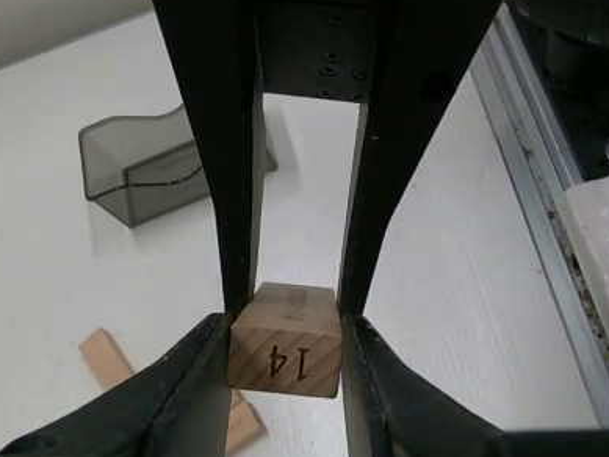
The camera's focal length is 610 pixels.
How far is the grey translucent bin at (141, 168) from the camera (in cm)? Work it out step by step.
Physical size: about 9.3 cm
Edge pixels: (124, 116), (154, 217)
Size in pixels = sqrt((154 - 124)^2 + (217 - 116)^2) = 105 px
Depth = focal length * physical size / size in pixels = 610 * 9.3 / 105 = 54.0 cm
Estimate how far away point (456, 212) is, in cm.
48.6
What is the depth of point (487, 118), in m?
0.51
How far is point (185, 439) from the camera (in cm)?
7.5
